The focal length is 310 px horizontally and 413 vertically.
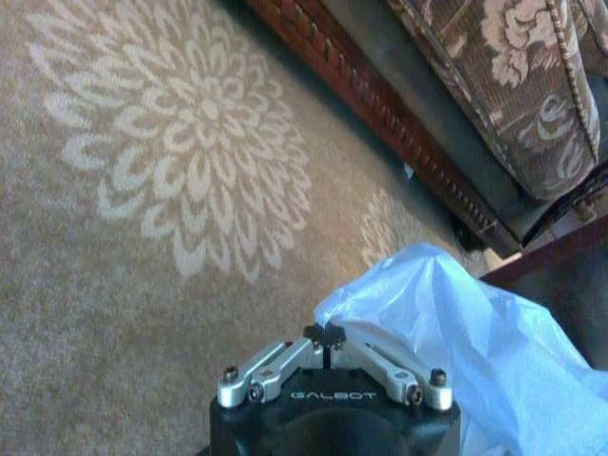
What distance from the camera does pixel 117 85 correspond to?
40.6 centimetres

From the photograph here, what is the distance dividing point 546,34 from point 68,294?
790 mm

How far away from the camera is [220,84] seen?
549mm

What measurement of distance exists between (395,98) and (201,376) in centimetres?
60.3

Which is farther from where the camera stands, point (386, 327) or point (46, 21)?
point (46, 21)

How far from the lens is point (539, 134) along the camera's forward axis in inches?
27.88

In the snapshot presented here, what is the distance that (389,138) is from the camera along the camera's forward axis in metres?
0.78

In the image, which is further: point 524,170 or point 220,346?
point 524,170

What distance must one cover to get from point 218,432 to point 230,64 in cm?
56.5

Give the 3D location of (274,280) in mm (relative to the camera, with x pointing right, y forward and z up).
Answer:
(-54, 483, -57)

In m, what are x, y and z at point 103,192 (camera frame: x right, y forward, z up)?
(-0.233, 0.348, 0.034)

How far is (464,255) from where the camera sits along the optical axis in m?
1.19

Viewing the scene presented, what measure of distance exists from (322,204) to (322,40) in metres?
0.24

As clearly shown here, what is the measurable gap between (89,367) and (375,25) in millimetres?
608

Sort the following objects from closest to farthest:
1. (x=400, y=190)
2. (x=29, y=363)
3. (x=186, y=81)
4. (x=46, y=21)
(x=29, y=363) < (x=46, y=21) < (x=186, y=81) < (x=400, y=190)

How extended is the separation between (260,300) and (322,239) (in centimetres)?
19.1

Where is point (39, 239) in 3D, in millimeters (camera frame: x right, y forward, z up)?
(-257, 293, -6)

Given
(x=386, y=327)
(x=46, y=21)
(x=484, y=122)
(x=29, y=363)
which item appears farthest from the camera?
(x=484, y=122)

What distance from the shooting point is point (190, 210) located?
1.376 feet

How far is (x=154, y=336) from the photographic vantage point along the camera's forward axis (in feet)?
1.10

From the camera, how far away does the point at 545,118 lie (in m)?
0.69

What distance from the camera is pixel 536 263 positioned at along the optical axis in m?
0.51

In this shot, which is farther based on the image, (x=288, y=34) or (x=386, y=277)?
(x=288, y=34)
